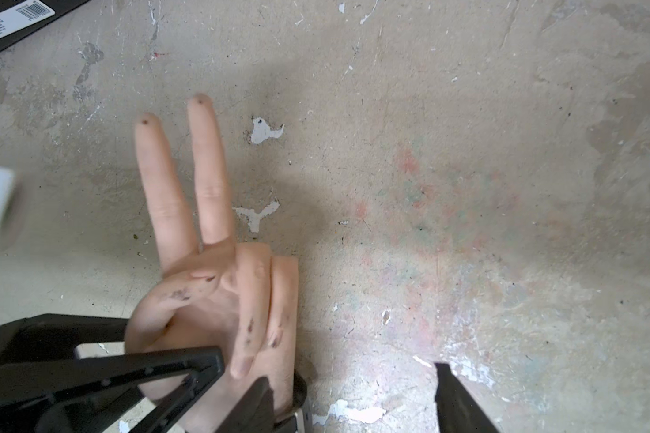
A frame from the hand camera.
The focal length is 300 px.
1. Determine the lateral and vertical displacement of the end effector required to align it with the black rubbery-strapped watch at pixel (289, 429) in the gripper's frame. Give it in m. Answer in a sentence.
Aligning the claw with the black rubbery-strapped watch at pixel (289, 429) in the tool frame takes 0.041 m left and 0.100 m down.
